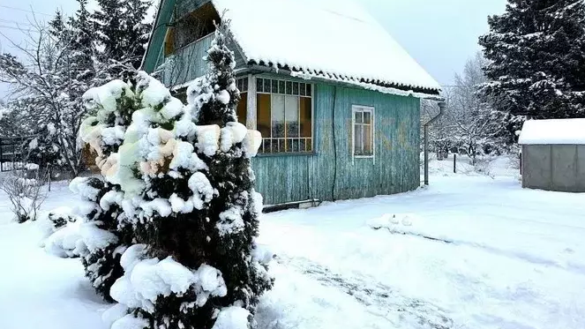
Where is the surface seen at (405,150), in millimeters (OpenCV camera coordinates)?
(3376, -467, 12439)

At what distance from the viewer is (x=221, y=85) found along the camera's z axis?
317 centimetres

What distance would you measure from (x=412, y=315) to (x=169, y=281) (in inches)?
98.7

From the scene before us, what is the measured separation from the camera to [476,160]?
27.1 m

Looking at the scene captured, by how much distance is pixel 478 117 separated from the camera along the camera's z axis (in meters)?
33.3

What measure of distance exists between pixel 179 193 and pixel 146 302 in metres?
0.79

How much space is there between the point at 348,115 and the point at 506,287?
6.43m

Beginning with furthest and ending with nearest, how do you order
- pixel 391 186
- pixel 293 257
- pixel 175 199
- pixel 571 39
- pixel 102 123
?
pixel 571 39, pixel 391 186, pixel 293 257, pixel 102 123, pixel 175 199

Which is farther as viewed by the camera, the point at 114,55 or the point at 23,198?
the point at 114,55

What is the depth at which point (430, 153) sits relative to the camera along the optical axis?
3412 centimetres

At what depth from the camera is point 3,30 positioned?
14107mm

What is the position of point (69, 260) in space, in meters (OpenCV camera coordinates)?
(-2.70, 1.17, 4.42)

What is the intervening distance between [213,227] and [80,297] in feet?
5.29

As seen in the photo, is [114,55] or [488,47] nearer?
[114,55]

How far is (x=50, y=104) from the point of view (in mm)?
12554

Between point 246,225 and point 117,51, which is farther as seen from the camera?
point 117,51

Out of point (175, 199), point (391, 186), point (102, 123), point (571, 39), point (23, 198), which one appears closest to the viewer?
point (175, 199)

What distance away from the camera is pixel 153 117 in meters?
2.95

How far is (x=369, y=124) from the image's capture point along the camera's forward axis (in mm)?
11079

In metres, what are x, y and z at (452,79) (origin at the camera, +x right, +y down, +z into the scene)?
(24.25, -13.30, 62.88)

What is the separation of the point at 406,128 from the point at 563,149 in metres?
4.04

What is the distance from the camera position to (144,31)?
54.9 feet

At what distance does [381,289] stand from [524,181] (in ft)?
31.9
